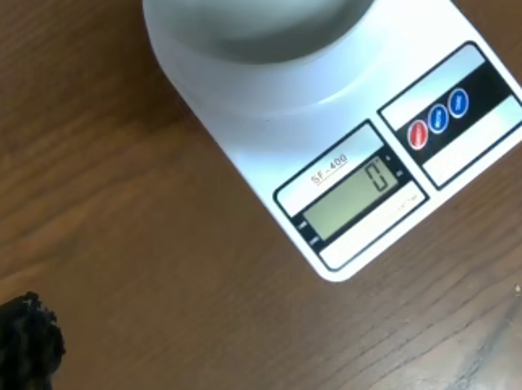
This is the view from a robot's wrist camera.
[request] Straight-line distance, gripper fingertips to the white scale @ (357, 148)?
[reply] 196mm
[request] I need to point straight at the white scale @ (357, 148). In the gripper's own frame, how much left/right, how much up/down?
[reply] right: 27mm, down: 53mm
